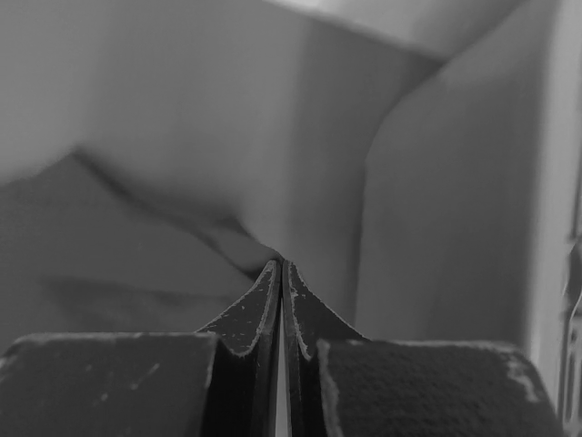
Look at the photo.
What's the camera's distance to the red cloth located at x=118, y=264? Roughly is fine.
About 18 cm.

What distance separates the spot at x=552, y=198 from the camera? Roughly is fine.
Its depth is about 9 cm.

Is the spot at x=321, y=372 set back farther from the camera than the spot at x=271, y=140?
No

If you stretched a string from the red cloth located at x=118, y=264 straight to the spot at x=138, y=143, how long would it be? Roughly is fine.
Best guess: 8 cm.

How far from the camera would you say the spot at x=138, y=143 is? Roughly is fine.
It's about 22 cm away.

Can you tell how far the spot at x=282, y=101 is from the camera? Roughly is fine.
Looks like 24 cm.

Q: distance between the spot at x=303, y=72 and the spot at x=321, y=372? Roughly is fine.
~24 cm

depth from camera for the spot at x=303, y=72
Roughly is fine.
24 cm.

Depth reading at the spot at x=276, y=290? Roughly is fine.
Roughly 11 cm from the viewpoint.

